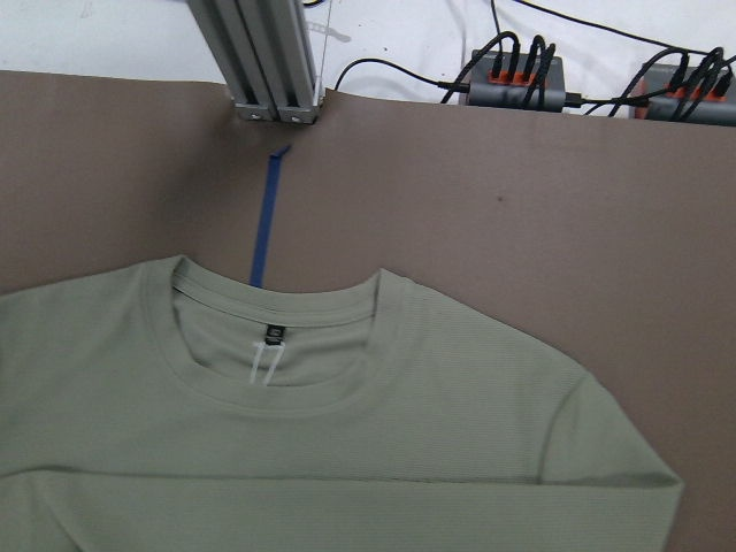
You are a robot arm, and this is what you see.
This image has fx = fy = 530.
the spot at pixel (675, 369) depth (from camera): 39.7 cm
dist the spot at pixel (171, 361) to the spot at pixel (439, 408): 20.6 cm
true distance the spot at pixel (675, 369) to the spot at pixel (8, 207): 54.2 cm
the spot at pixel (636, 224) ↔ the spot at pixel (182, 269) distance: 36.1 cm
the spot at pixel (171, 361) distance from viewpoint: 40.6 cm
